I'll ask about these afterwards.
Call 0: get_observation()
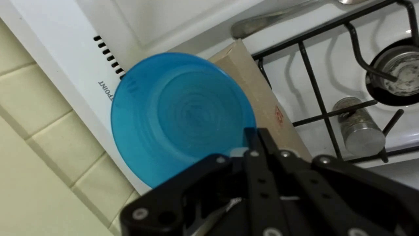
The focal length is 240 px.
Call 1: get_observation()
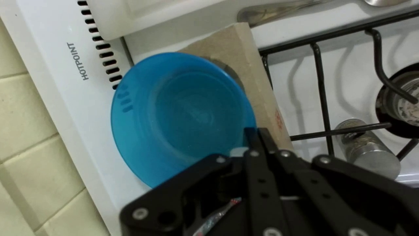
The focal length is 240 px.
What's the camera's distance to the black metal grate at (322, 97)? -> In this image, the depth of the black metal grate at (322, 97) is roughly 28.5 centimetres.
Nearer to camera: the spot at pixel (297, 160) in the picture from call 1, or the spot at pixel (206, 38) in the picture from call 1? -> Of the two, the spot at pixel (297, 160) in the picture from call 1 and the spot at pixel (206, 38) in the picture from call 1, the one nearest the camera is the spot at pixel (297, 160) in the picture from call 1.
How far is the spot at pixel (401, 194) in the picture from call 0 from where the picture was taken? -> By my estimate, the spot at pixel (401, 194) in the picture from call 0 is 9.5 centimetres from the camera.
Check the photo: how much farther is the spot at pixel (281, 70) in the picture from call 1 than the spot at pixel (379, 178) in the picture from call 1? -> The front-to-back separation from the spot at pixel (379, 178) in the picture from call 1 back to the spot at pixel (281, 70) in the picture from call 1 is 22.0 centimetres.
